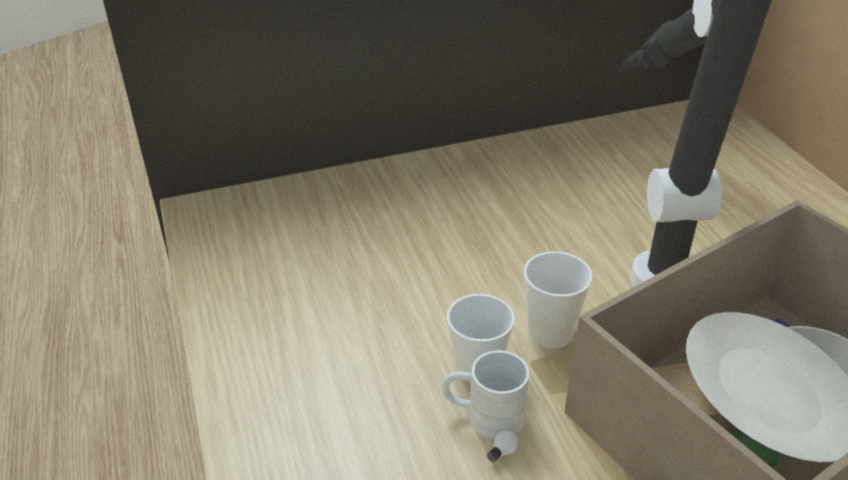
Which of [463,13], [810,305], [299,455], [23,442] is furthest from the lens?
[23,442]

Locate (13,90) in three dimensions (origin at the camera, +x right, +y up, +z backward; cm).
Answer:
(-161.0, 58.6, -331.0)

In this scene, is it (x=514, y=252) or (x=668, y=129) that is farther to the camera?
(x=668, y=129)

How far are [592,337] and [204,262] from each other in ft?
2.113

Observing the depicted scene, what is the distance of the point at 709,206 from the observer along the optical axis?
3.729 ft

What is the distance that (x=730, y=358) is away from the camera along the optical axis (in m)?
1.034

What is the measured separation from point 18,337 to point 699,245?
5.866 ft

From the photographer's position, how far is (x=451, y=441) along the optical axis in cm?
104.6

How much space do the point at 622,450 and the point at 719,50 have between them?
0.480m

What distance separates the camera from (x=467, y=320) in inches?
44.75

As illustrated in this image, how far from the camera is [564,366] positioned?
114.3 cm

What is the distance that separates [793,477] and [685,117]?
45.4 centimetres

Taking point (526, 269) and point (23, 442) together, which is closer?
point (526, 269)

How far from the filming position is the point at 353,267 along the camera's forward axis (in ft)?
4.284

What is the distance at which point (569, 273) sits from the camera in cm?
116.7

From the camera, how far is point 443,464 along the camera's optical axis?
102.0 cm

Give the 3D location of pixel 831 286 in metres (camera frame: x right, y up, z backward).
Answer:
(0.552, -0.063, -1.144)
